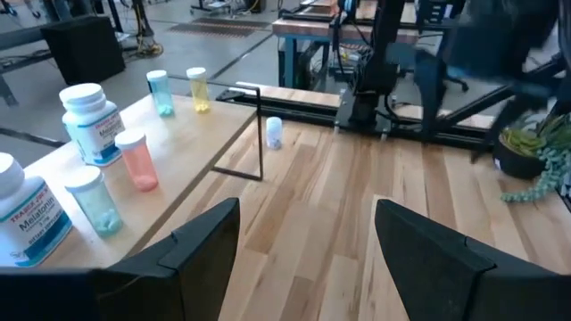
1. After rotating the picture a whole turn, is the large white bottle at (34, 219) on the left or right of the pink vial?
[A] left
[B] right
[A] left
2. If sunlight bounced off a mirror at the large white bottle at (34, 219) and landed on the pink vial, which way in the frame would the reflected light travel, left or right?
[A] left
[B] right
[B] right
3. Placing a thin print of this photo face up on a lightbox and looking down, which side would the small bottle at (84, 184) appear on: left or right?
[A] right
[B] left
[B] left
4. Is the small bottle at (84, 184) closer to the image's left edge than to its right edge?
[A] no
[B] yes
[B] yes
